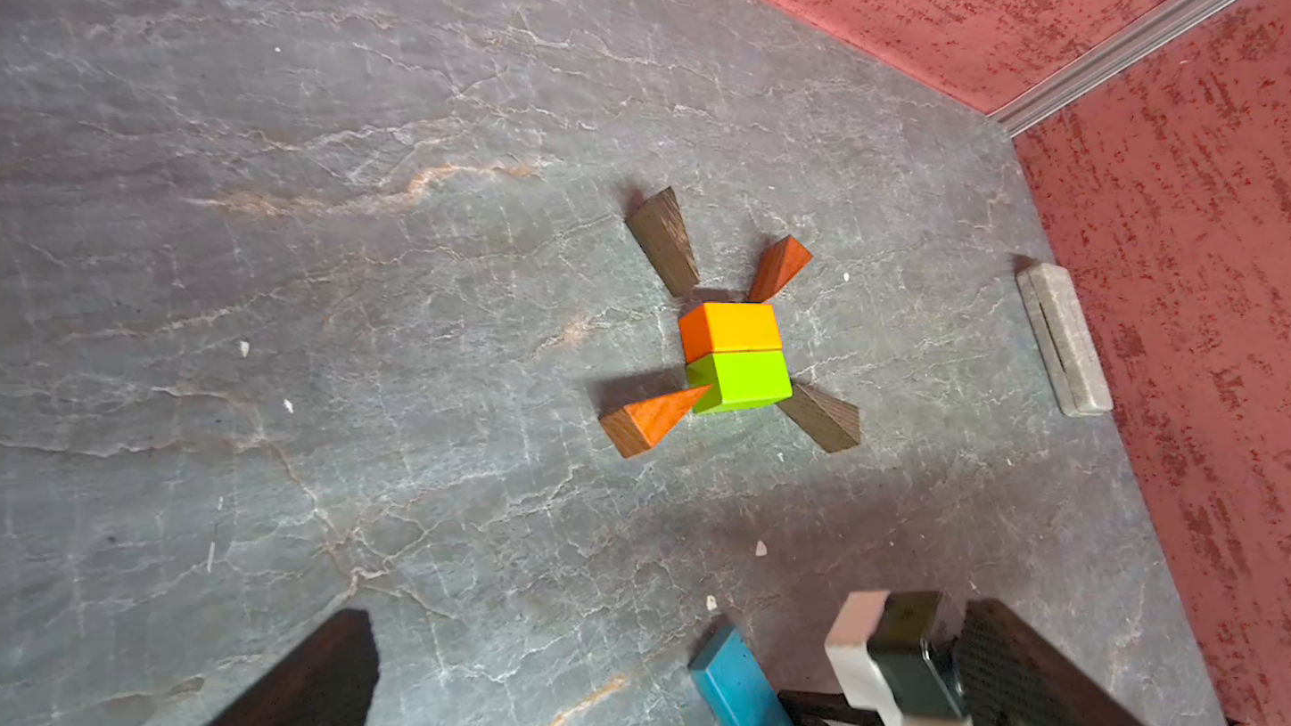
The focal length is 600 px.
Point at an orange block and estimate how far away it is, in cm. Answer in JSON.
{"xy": [636, 426], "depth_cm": 31.6}
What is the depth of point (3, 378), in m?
0.210
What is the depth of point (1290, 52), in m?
0.670
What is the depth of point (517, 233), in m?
0.350
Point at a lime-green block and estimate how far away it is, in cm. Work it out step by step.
Location: (749, 374)
Edges: (689, 385), (788, 375)
Size in pixels = sqrt((788 - 689)**2 + (385 - 375)**2) = 100 px
Physical size ~ 6.6 cm
Distance = focal length * physical size / size in pixels = 600 * 6.6 / 100 = 39.6 cm
